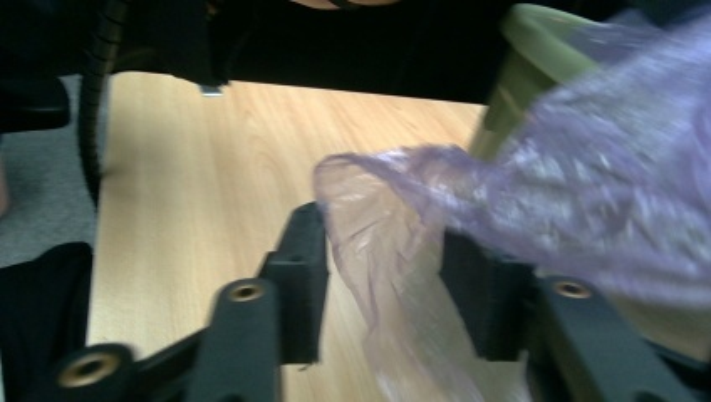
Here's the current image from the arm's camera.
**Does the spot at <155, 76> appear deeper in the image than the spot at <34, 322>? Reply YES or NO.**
YES

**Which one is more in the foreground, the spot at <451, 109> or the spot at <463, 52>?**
The spot at <451, 109>

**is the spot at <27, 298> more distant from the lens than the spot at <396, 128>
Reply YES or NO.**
NO

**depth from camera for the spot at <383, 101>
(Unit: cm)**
Around 53.4 centimeters

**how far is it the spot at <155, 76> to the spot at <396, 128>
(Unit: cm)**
Around 29.3 centimeters

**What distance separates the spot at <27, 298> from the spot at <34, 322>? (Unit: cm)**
Around 2.2 centimeters

